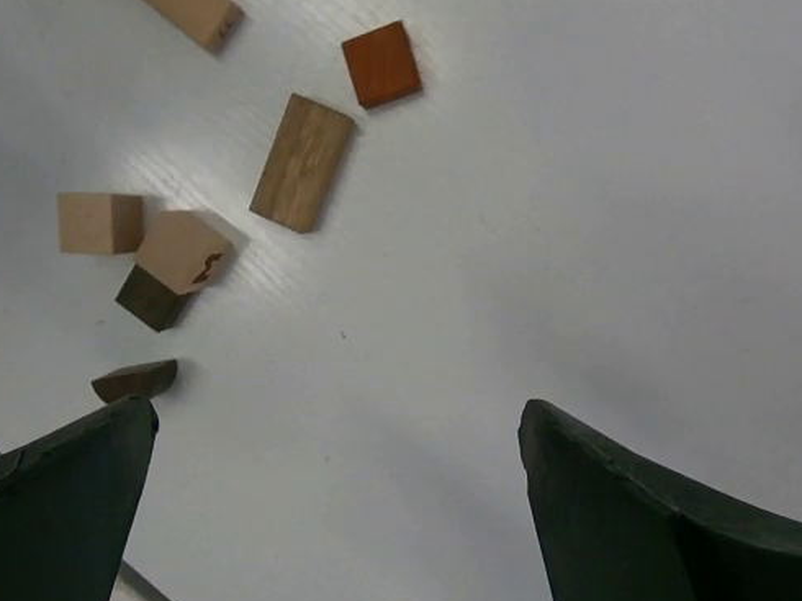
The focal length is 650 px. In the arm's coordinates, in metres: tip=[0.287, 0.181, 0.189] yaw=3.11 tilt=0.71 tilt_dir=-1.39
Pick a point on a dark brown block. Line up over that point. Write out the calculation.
Dark brown block: pixel (144, 295)
Where the gripper would land: (414, 306)
Error right in the image: about -0.138 m
Error up in the image: about 0.004 m
Image right, in the arm's axes = (cos(yaw), sin(yaw)) = (cos(3.11), sin(3.11)) = (-1.000, 0.032)
Image up, in the arm's axes = (-sin(yaw), cos(yaw)) = (-0.032, -1.000)
Move = error right * image right + error up * image up = -0.138 * (-1.000, 0.032) + 0.004 * (-0.032, -1.000) = (0.138, -0.008) m
New position = tip + move = (0.287, 0.181) + (0.138, -0.008) = (0.425, 0.173) m
Length of the move = sqrt(0.138^2 + (-0.008)^2) = 0.138 m
Lined up to begin with (within 0.02 m)? 0.138 >= 0.02, so no
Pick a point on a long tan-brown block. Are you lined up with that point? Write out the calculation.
Long tan-brown block: pixel (313, 138)
Where the gripper would land: (414, 306)
Error right in the image: about -0.047 m
Error up in the image: about 0.080 m
Image right, in the arm's axes = (cos(yaw), sin(yaw)) = (cos(3.11), sin(3.11)) = (-1.000, 0.032)
Image up, in the arm's axes = (-sin(yaw), cos(yaw)) = (-0.032, -1.000)
Move = error right * image right + error up * image up = -0.047 * (-1.000, 0.032) + 0.080 * (-0.032, -1.000) = (0.044, -0.082) m
New position = tip + move = (0.287, 0.181) + (0.044, -0.082) = (0.331, 0.099) m
Length of the move = sqrt(0.044^2 + (-0.082)^2) = 0.093 m
Lined up (within 0.02 m)? 0.093 >= 0.02, so no
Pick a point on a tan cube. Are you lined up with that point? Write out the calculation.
Tan cube: pixel (99, 221)
Where the gripper would land: (414, 306)
Error right in the image: about -0.151 m
Error up in the image: about 0.041 m
Image right, in the arm's axes = (cos(yaw), sin(yaw)) = (cos(3.11), sin(3.11)) = (-1.000, 0.032)
Image up, in the arm's axes = (-sin(yaw), cos(yaw)) = (-0.032, -1.000)
Move = error right * image right + error up * image up = -0.151 * (-1.000, 0.032) + 0.041 * (-0.032, -1.000) = (0.150, -0.046) m
New position = tip + move = (0.287, 0.181) + (0.150, -0.046) = (0.437, 0.135) m
Length of the move = sqrt(0.150^2 + (-0.046)^2) = 0.157 m
Lined up (within 0.02 m)? 0.157 >= 0.02, so no
